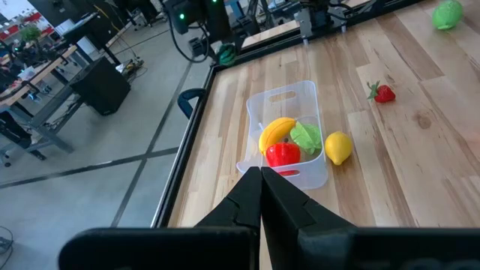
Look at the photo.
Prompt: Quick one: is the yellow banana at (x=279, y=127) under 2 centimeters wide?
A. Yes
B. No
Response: B.

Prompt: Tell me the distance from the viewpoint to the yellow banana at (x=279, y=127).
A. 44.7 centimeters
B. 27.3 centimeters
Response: A.

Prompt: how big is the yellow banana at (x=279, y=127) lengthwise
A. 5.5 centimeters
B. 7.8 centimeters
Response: B.

